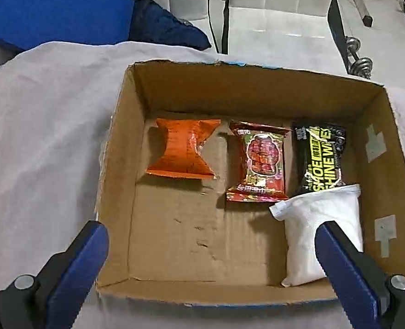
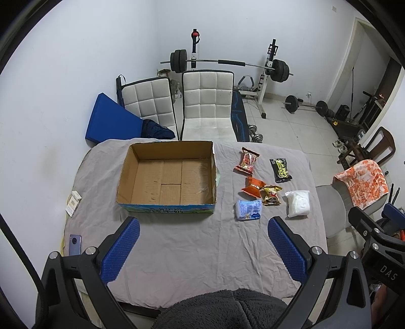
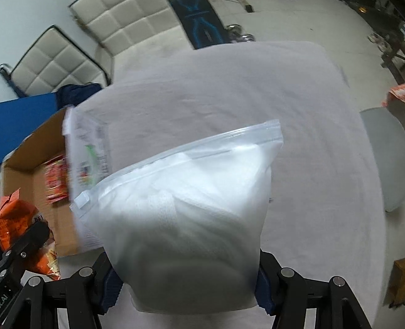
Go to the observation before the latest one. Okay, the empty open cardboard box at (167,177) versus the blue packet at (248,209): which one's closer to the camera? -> the blue packet
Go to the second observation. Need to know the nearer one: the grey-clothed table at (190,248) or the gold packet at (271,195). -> the grey-clothed table
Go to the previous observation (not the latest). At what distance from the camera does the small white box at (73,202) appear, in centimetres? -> approximately 48.1 cm
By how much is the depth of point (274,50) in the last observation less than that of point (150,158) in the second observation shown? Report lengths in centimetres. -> 29.1 cm
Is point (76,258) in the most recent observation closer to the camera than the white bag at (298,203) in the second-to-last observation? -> yes
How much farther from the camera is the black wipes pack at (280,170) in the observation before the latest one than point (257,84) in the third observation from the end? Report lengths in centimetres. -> 29.1 cm
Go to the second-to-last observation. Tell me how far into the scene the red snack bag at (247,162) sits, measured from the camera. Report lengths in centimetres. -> approximately 62.6 cm
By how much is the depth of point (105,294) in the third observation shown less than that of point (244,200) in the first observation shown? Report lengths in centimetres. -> 27.3 cm
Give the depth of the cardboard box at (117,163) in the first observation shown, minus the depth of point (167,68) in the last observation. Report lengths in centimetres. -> -8.5 cm
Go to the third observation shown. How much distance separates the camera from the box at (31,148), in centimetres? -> approximately 33.2 cm
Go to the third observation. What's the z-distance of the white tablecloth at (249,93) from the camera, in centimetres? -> approximately 33.7 cm
